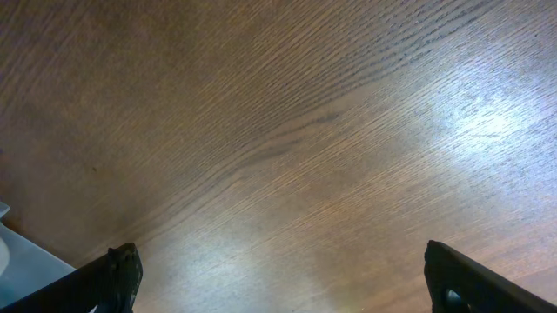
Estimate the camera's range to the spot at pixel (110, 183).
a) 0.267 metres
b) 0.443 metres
a) 0.267 metres
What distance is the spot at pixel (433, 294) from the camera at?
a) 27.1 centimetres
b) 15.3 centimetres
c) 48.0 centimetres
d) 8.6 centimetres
d) 8.6 centimetres
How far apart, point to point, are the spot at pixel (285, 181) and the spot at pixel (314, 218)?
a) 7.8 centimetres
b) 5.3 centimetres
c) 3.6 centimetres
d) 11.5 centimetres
b) 5.3 centimetres
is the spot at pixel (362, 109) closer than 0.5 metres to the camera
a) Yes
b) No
a) Yes
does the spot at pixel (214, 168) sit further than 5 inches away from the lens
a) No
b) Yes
b) Yes
